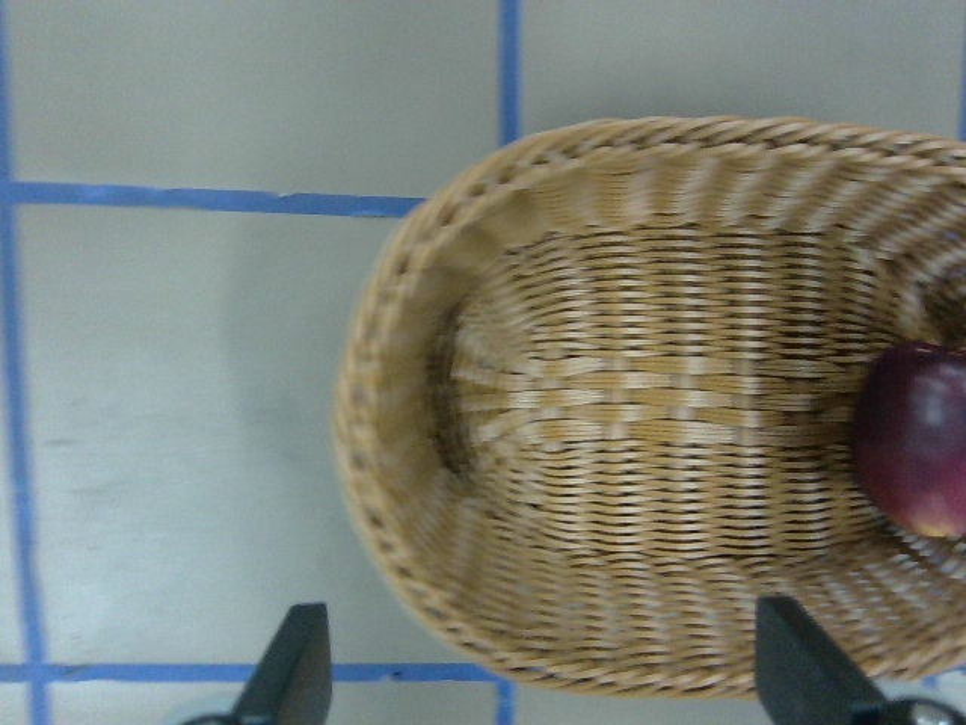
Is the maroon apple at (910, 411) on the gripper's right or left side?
Pretty sure it's right.
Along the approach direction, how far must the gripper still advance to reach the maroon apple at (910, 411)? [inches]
Roughly 6.0 in ahead of the tips.
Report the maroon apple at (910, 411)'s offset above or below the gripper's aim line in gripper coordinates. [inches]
Go 0.9 in up.
